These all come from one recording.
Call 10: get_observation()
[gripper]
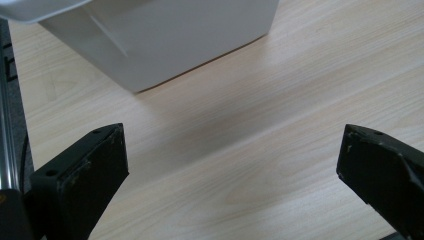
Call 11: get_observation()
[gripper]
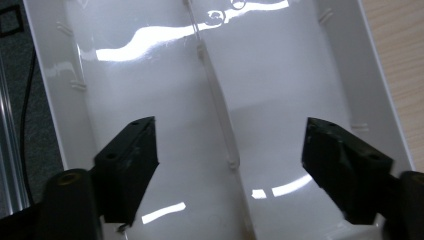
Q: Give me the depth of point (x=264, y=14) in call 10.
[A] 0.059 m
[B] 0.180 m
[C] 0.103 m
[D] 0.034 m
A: [B] 0.180 m
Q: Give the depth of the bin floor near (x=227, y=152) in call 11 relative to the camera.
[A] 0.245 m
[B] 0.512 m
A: [A] 0.245 m
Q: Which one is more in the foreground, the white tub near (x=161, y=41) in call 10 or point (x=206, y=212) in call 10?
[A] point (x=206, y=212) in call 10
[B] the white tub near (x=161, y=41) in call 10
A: [B] the white tub near (x=161, y=41) in call 10
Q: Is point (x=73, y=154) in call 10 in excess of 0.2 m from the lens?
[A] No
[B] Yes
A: [A] No
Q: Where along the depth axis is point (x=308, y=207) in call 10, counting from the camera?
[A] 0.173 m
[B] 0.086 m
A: [A] 0.173 m
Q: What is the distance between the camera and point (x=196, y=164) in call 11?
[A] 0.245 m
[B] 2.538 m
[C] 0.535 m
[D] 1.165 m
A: [A] 0.245 m
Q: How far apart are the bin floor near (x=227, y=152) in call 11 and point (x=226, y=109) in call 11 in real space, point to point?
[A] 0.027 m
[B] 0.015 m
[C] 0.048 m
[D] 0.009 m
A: [C] 0.048 m
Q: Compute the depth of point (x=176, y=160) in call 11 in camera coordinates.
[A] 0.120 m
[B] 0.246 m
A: [B] 0.246 m
